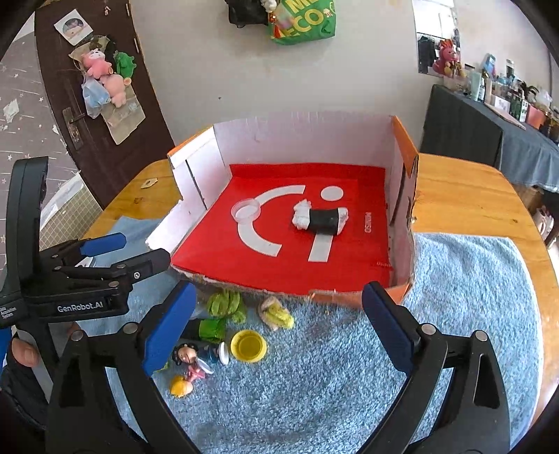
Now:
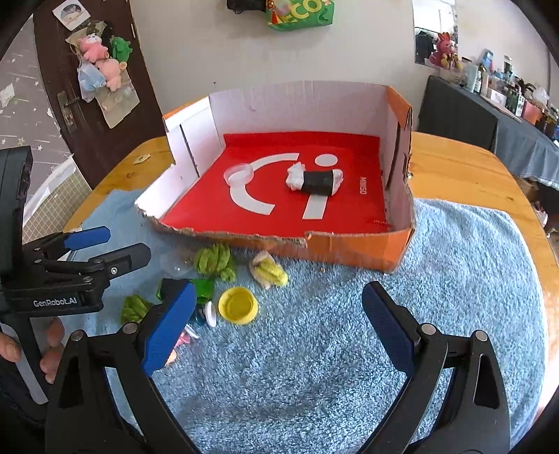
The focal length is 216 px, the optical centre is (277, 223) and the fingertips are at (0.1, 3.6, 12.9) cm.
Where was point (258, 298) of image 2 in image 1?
[267, 339]
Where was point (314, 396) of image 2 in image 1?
[316, 424]
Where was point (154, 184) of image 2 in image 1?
[163, 222]
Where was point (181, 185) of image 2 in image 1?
[189, 220]
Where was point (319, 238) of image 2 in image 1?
[322, 296]
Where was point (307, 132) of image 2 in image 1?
[313, 163]
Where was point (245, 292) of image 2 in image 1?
[254, 334]
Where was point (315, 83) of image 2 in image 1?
[320, 114]
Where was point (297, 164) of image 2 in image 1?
[303, 202]
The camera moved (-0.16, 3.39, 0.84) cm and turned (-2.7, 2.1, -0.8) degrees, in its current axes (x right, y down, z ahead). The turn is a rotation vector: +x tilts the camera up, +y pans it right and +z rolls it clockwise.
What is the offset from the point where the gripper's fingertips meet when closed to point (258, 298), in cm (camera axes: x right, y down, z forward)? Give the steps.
In image 1: (267, 339)
Lens distortion: too large to triangulate
Depth ≈ 17.2 cm
Right of the camera ≈ -1.6 cm
Down from the camera ≈ 6.3 cm
Offset = (right, down, depth) − fingertips = (-1.6, 6.3, 17.2) − (0.1, 3.6, 12.9) = (-1.7, 2.7, 4.3) cm
Would closing now pinch that exact spot? no
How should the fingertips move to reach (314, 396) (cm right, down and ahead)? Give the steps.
In image 1: (316, 424)
Lens distortion: too large to triangulate
Depth ≈ 11.1 cm
Right of the camera ≈ 2.5 cm
Down from the camera ≈ 11.9 cm
Offset = (right, down, depth) − fingertips = (2.5, 11.9, 11.1) − (0.1, 3.6, 12.9) = (2.4, 8.3, -1.8) cm
Would closing now pinch that exact spot? no
